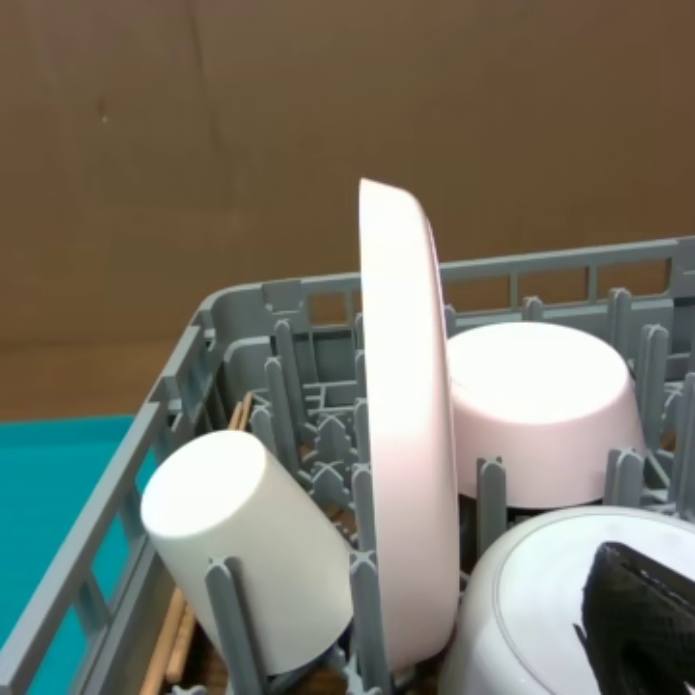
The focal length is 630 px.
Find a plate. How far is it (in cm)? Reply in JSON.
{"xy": [402, 307], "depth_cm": 17.1}
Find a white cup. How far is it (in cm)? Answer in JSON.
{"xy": [226, 508], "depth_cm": 23.4}
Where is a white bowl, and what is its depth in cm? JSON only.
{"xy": [514, 655], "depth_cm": 17.1}
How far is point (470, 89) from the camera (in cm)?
52.3
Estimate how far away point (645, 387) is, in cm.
34.5
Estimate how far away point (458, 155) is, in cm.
54.8
